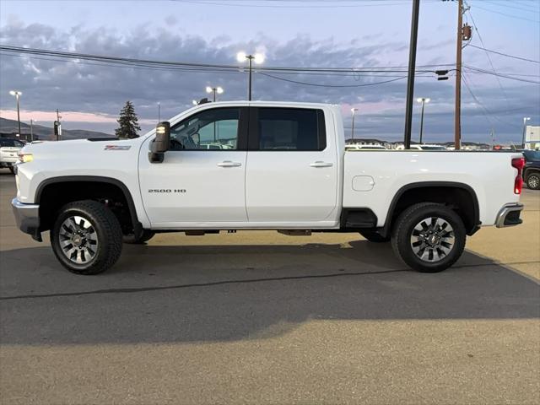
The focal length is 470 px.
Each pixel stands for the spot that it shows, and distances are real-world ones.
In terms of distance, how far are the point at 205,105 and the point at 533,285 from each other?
4.44 metres

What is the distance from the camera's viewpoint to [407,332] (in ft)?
13.4

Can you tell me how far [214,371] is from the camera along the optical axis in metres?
3.35

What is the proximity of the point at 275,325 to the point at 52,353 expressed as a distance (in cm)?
182

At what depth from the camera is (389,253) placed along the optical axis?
23.2ft

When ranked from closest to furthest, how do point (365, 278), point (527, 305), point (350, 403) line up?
1. point (350, 403)
2. point (527, 305)
3. point (365, 278)

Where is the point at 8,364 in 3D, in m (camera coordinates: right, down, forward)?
(-1.90, 1.18, 3.42)

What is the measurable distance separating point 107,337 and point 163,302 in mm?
918

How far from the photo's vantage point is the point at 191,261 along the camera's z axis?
6414 mm

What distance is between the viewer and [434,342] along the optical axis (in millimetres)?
3869

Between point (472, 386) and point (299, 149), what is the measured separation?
3327mm

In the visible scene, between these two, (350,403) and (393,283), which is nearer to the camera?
(350,403)

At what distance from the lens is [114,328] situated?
4090mm

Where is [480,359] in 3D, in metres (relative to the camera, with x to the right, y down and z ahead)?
(1.60, 1.19, 3.58)

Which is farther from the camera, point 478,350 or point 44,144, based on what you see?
point 44,144

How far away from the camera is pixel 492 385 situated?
10.5ft

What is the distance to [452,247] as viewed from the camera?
5.91 meters

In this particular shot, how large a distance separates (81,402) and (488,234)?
798 centimetres

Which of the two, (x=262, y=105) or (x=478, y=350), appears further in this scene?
(x=262, y=105)

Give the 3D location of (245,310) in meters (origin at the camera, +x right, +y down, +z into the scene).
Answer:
(-0.23, 1.04, 4.58)

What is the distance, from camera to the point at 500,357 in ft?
11.9

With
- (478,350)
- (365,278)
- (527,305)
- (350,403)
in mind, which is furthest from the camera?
(365,278)

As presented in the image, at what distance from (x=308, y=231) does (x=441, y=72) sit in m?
27.0
